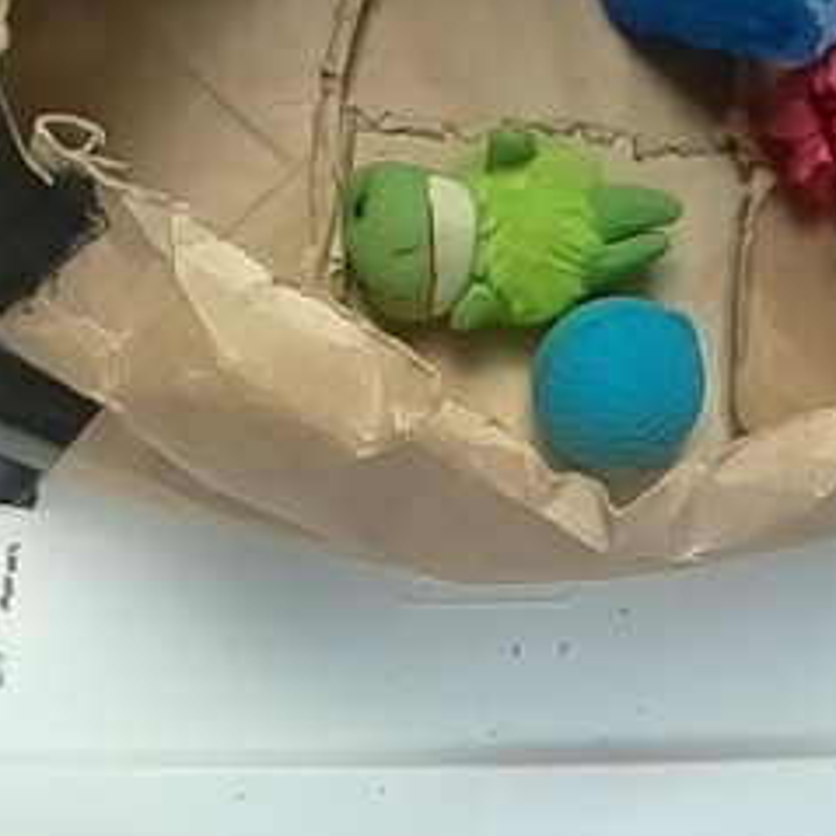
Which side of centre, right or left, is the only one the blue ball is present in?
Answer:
right
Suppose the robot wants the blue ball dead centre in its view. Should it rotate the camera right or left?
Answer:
right
